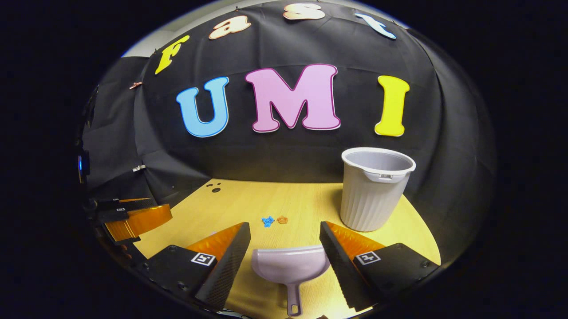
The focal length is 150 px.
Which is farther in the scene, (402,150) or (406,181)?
(402,150)

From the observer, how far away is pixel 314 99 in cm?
44.1

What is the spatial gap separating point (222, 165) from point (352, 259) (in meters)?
0.700

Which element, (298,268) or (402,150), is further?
(402,150)

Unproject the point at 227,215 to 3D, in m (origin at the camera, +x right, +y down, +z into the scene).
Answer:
(-0.215, 0.226, 0.469)

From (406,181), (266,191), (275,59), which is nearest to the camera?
(406,181)

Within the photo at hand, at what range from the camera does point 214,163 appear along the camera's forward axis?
0.663 meters

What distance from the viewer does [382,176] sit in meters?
0.236

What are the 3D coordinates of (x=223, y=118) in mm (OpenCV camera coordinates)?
(-253, -210, 524)

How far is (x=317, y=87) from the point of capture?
16.33 inches

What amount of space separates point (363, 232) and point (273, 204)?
1.141 ft

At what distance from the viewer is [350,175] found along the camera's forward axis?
12.70 inches

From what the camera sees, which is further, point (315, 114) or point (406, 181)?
point (315, 114)

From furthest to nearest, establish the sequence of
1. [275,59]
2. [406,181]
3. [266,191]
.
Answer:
[266,191] → [275,59] → [406,181]

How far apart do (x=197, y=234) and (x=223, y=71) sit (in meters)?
0.707

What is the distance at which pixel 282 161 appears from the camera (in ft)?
1.974

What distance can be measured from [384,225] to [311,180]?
38.8 cm

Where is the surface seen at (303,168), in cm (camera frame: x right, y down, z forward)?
(7.9, 2.7, 60.6)

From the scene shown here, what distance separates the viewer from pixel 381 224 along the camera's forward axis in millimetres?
307

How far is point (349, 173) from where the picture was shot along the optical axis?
328 mm

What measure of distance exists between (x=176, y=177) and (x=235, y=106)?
0.565 metres

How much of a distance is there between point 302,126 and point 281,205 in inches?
13.61

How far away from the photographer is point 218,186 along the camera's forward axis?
701 mm
